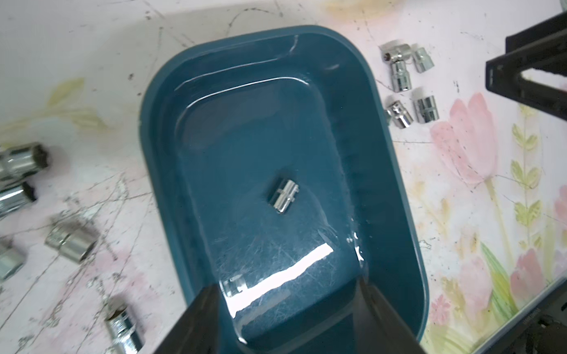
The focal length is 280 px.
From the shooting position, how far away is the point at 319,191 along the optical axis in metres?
0.262

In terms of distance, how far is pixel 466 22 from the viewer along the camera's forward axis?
1.050ft

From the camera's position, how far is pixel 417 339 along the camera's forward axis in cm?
22.3

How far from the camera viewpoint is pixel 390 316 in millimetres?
80

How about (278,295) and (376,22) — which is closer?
(278,295)

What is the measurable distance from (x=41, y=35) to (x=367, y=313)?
0.259 m

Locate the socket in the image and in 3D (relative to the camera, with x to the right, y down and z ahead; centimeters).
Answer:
(283, 195), at (0.0, 1.4, 23.7)

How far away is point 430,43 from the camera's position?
30.3cm

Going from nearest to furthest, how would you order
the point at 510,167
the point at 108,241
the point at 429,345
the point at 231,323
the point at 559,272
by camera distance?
the point at 108,241 → the point at 231,323 → the point at 429,345 → the point at 510,167 → the point at 559,272

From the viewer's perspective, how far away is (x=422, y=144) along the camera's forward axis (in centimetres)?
30.4

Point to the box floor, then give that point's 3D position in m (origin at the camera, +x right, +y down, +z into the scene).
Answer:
(240, 145), at (-0.036, -0.026, 0.236)

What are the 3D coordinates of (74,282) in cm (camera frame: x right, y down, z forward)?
(-14.8, 6.9, 20.7)

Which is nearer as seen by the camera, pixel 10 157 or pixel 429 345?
pixel 10 157

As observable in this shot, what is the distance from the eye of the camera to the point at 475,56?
1.072 feet

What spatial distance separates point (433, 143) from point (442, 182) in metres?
0.043

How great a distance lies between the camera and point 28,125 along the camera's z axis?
19.1cm

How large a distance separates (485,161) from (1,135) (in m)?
0.465

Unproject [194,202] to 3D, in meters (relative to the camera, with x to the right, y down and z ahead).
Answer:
(-0.071, 0.018, 0.225)

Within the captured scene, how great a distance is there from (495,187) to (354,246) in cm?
21.4
